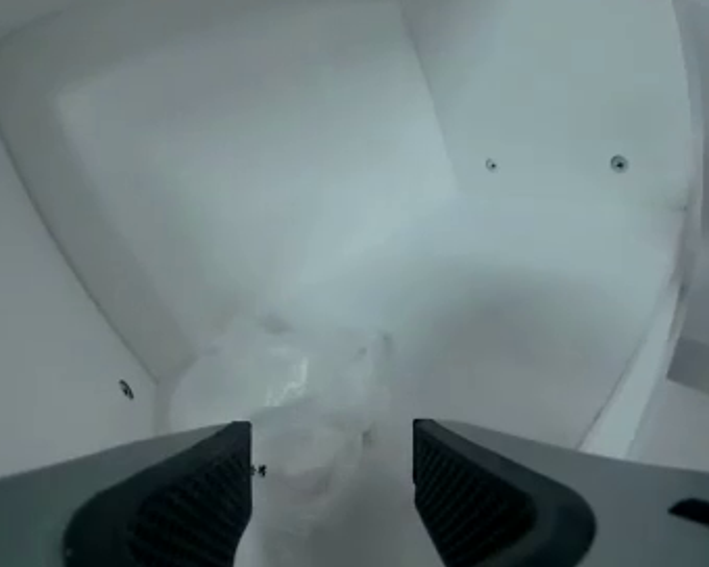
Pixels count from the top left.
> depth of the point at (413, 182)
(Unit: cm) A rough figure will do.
32 centimeters
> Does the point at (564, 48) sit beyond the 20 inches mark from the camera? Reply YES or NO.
NO
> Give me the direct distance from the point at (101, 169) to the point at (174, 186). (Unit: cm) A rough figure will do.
5 centimeters
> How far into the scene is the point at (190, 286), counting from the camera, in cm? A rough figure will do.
23 centimeters
